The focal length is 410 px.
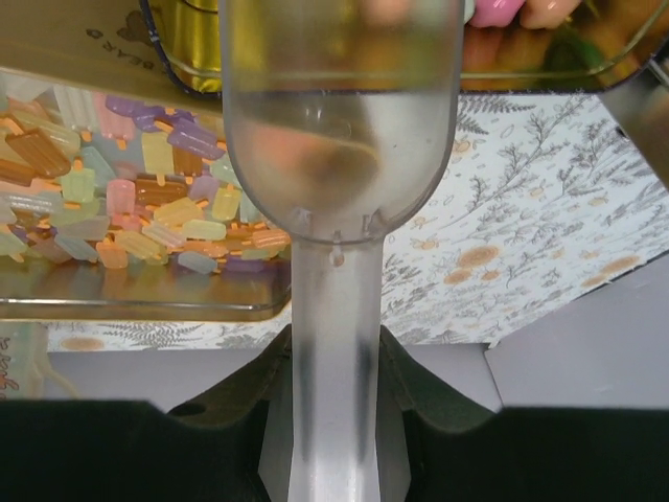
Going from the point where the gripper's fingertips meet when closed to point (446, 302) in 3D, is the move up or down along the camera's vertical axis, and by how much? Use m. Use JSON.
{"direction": "down", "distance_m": 0.041}

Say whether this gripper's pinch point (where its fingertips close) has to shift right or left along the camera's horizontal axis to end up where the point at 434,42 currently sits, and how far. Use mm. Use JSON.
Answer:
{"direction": "right", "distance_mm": 20}

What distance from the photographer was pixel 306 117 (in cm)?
8.0

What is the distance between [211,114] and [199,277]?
0.183 meters

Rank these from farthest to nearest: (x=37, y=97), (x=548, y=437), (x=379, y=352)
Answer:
(x=37, y=97), (x=379, y=352), (x=548, y=437)

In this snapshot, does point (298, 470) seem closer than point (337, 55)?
No

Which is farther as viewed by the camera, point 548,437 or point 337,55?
point 337,55

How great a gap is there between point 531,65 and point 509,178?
0.486 ft

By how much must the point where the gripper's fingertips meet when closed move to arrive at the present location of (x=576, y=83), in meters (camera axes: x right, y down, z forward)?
(0.095, -0.086, 0.009)

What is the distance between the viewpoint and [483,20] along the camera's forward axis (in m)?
0.161

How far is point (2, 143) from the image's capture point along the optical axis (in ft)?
0.580

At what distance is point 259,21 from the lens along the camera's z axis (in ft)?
0.240

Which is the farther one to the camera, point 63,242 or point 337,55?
point 63,242

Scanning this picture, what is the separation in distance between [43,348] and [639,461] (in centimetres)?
43.9

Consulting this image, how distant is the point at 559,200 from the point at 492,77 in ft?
0.740

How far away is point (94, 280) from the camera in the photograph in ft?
0.864

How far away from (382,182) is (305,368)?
52mm

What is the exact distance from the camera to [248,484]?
7.0 centimetres

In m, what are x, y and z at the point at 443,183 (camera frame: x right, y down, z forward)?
(0.077, -0.051, 0.291)

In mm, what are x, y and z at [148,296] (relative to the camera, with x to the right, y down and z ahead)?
(-124, 27, 273)

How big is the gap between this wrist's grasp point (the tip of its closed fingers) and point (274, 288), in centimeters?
16.1

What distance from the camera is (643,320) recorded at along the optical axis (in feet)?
1.673

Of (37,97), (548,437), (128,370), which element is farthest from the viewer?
(128,370)

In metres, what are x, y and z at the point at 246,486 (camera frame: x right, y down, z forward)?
(-0.015, 0.039, 0.069)

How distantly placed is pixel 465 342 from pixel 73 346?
579mm

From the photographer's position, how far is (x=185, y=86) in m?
0.126

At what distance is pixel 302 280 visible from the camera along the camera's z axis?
99 millimetres
